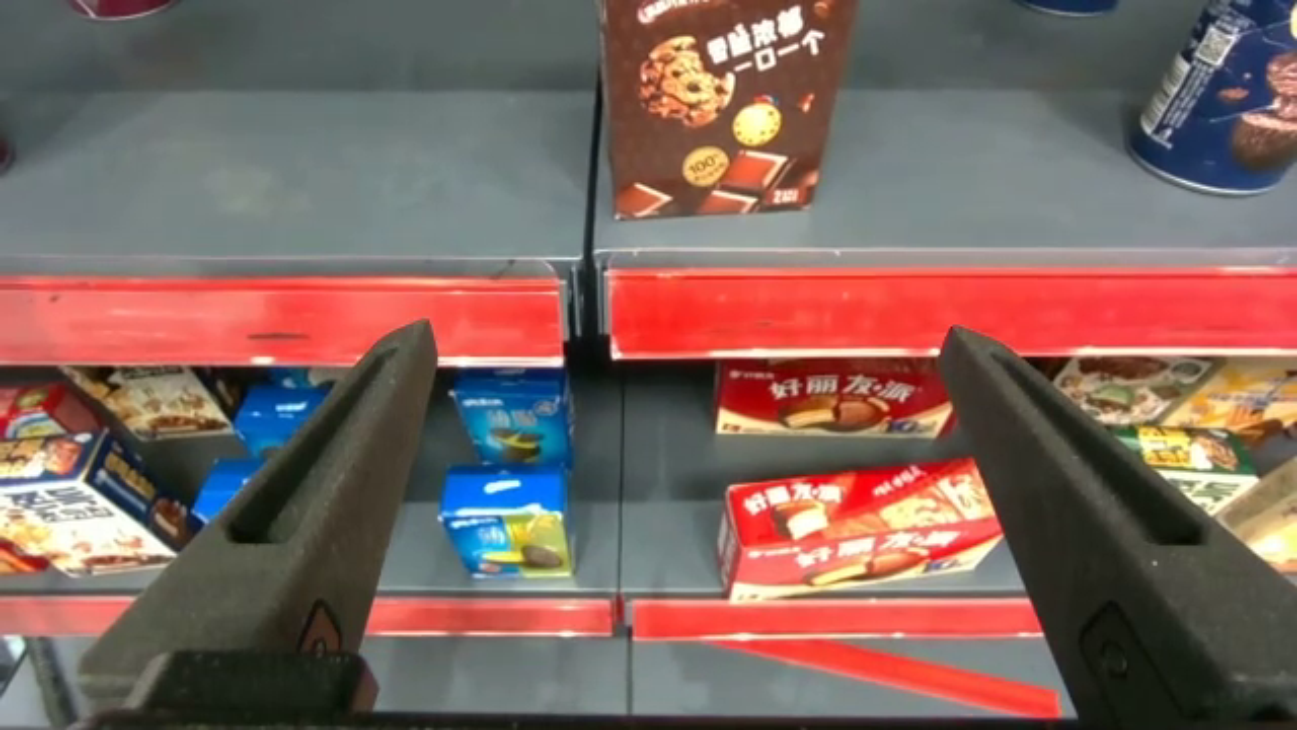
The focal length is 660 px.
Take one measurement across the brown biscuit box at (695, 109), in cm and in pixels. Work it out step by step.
Actual size ~ 9.6 cm
Edges: (608, 109), (831, 109)
Apparent size = 831 - 608 = 223 px
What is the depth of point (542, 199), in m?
0.321
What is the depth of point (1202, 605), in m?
0.070
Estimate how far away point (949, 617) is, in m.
0.628
